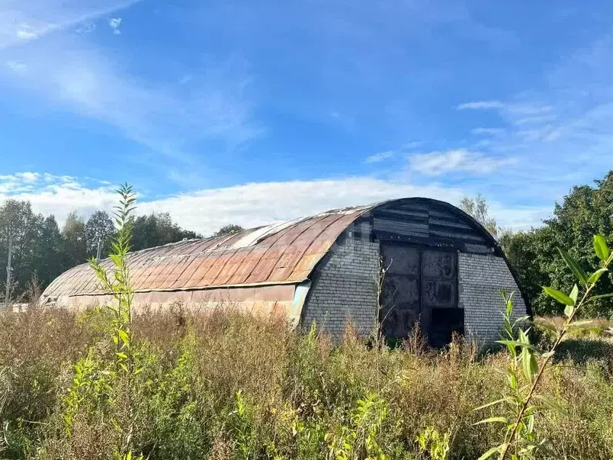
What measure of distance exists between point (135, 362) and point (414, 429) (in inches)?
86.2

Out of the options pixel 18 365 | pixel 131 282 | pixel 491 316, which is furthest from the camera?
pixel 131 282

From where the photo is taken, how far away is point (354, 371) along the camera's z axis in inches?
224

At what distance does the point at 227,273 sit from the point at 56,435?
38.9ft

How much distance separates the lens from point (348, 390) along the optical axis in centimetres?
480

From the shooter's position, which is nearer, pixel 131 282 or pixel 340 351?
pixel 340 351

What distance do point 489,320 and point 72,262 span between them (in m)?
45.9

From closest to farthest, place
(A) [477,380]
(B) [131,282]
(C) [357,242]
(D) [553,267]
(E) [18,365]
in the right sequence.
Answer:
1. (E) [18,365]
2. (A) [477,380]
3. (C) [357,242]
4. (B) [131,282]
5. (D) [553,267]

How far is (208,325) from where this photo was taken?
376 inches

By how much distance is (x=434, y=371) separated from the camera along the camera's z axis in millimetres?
5563

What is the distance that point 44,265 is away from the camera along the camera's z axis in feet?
159

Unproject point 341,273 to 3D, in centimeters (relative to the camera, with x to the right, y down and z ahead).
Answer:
(85, 107, 1240)

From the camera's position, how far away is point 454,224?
50.6ft

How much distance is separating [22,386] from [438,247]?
1237cm

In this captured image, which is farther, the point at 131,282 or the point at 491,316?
the point at 131,282

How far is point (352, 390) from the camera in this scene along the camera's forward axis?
481cm

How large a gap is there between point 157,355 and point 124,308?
2289 millimetres

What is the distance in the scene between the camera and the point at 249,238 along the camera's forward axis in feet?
55.7

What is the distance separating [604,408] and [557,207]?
101 ft

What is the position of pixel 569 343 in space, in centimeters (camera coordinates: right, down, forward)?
(912, 394, 1743)

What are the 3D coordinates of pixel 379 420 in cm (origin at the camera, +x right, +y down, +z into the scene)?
(46, 119, 315)

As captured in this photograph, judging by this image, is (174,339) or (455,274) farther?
(455,274)

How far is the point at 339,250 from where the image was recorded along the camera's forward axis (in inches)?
493
